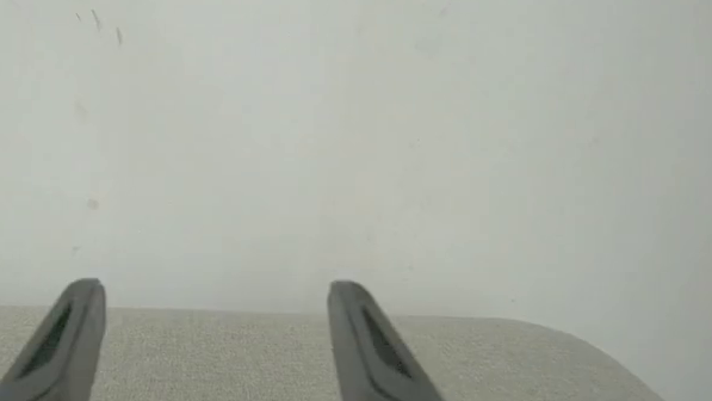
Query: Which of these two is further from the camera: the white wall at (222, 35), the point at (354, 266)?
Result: The point at (354, 266)
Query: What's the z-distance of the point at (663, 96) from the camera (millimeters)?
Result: Roughly 619 mm
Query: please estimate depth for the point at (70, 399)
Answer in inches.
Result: Roughly 3.2 in
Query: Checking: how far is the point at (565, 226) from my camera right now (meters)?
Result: Roughly 0.654 m
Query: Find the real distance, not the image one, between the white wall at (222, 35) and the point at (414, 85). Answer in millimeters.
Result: Roughly 177 mm
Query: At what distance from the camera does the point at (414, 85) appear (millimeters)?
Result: Roughly 556 mm
